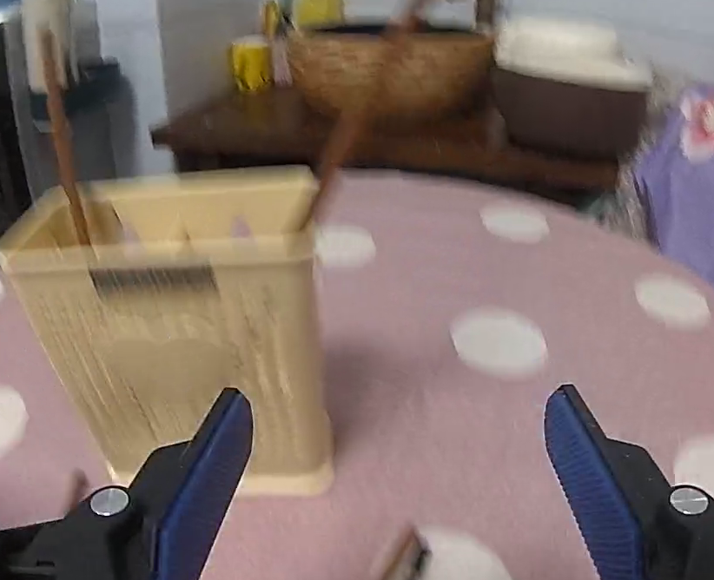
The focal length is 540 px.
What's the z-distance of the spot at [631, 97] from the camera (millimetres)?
614 millimetres.
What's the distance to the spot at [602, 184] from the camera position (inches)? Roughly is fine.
27 inches.
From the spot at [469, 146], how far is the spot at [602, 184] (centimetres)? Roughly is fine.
20 centimetres.
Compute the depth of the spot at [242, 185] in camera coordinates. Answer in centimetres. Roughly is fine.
25 centimetres.
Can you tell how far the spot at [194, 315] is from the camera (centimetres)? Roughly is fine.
21 centimetres.
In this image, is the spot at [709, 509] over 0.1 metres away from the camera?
No.
